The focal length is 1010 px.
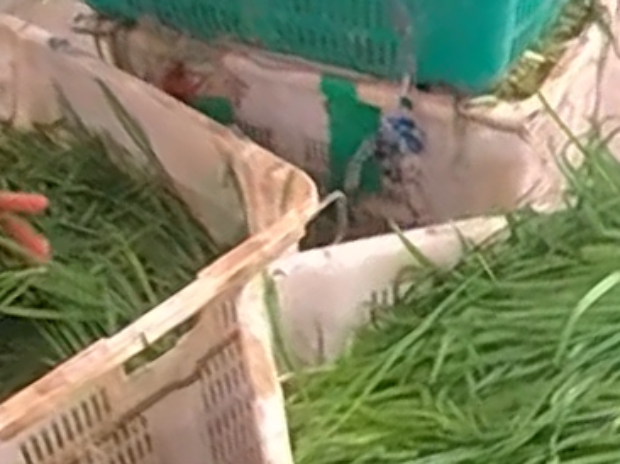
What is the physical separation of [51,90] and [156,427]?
1.891 ft

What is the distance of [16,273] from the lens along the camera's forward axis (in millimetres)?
1093

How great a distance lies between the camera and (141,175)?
1.320 metres

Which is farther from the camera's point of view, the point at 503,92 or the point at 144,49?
the point at 144,49

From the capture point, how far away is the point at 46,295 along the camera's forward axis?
3.694 feet

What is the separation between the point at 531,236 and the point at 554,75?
0.308 m

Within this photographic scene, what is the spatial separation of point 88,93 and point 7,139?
162 mm

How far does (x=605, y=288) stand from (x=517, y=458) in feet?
0.722

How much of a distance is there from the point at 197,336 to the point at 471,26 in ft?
1.524

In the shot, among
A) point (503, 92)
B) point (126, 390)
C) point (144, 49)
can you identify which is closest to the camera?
point (126, 390)

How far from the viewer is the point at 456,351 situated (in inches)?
36.48

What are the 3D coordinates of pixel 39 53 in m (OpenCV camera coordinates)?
(-0.370, -0.243, 1.416)

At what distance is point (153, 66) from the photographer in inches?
55.38

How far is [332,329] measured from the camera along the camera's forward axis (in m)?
1.038

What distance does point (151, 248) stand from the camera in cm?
126.8

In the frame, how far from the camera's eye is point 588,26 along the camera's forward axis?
1311 mm

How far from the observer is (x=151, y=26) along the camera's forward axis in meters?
1.372

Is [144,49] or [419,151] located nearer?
[419,151]

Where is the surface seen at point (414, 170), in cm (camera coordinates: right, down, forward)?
(13.7, -8.0, 133.1)

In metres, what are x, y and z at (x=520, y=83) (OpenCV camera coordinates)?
(0.264, -0.184, 1.277)

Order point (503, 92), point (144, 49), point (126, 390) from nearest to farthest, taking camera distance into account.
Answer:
point (126, 390)
point (503, 92)
point (144, 49)

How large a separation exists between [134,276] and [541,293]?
1.676 feet
